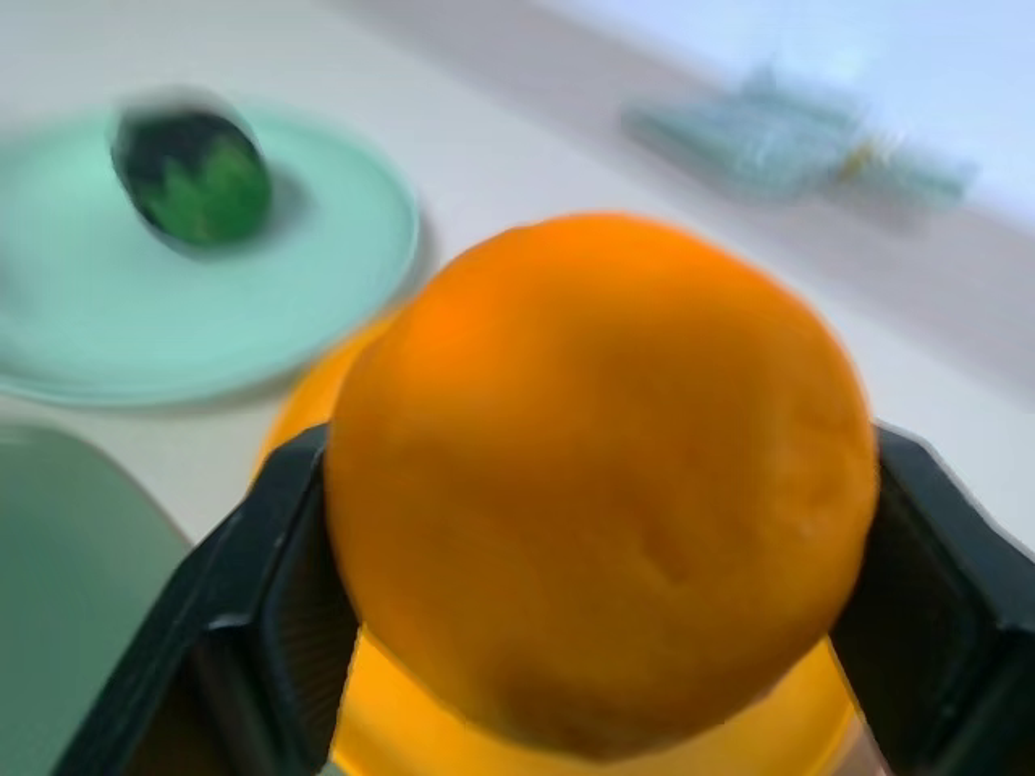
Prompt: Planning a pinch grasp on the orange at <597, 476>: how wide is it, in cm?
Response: That'd be about 5.7cm.

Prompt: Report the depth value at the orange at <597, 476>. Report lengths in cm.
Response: It's 6.0cm away.

